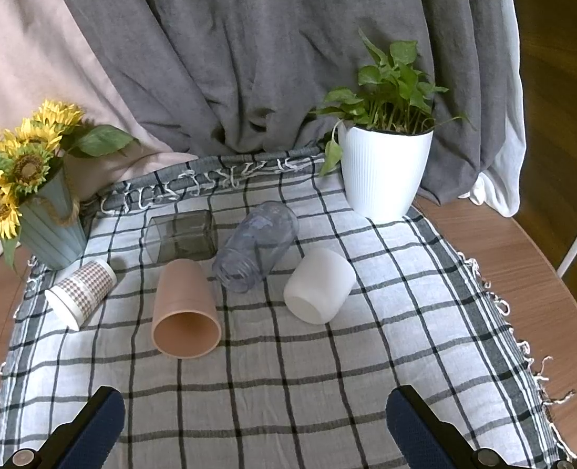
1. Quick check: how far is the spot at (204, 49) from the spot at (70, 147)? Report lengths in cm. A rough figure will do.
27cm
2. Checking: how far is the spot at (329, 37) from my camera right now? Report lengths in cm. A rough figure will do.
48cm
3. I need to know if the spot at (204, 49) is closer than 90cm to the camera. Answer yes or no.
yes
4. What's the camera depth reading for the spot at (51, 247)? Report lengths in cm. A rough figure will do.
44cm
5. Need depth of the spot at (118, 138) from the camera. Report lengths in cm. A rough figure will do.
47cm
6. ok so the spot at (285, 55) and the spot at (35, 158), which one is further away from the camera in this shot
the spot at (285, 55)
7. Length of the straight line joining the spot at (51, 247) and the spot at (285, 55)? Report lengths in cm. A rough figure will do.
48cm
